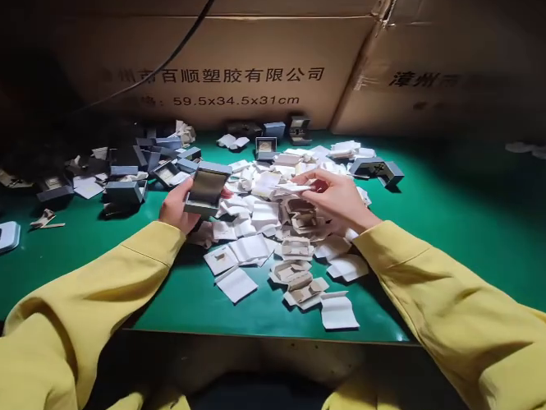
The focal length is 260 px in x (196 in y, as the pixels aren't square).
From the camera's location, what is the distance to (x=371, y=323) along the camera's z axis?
36.7 cm

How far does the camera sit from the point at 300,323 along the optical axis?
1.160 ft

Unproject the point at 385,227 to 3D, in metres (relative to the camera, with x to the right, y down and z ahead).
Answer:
(0.135, 0.034, 0.358)

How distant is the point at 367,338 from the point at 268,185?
0.28 m

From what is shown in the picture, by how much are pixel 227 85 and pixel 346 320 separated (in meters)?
0.56

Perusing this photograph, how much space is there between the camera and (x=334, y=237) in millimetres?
421

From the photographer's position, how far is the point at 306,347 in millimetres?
439

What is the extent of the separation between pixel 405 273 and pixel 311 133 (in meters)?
0.45

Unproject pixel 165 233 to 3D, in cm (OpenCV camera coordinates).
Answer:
(-13.7, 4.8, 32.7)

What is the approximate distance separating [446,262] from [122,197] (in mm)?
450

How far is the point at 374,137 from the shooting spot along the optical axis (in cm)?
69.0

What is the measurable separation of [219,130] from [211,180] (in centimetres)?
34.6

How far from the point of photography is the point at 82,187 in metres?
0.44

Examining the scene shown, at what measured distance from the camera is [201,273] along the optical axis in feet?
1.23

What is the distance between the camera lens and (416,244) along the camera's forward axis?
351mm

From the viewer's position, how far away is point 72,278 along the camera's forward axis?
11.22 inches

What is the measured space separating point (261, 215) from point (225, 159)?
0.755 feet

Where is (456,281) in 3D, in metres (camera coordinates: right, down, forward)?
(0.186, 0.102, 0.327)
